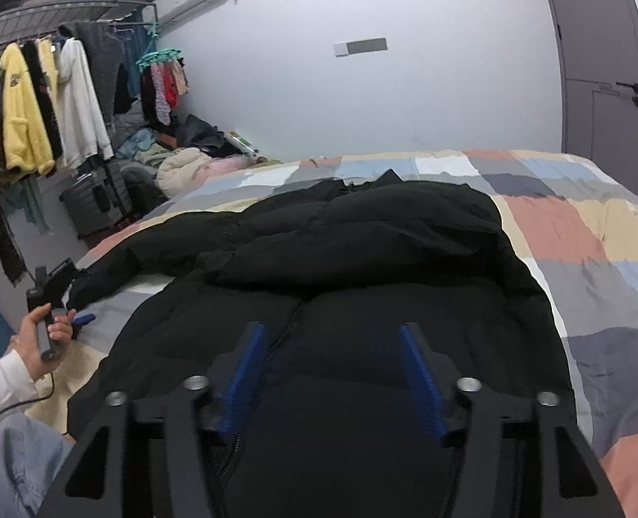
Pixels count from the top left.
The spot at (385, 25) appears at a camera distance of 1.33 metres.
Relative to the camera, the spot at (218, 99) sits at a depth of 1.86 metres.
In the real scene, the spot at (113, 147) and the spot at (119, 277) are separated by 1.77 metres, point to point.
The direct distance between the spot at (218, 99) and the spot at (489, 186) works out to 2.04 metres.
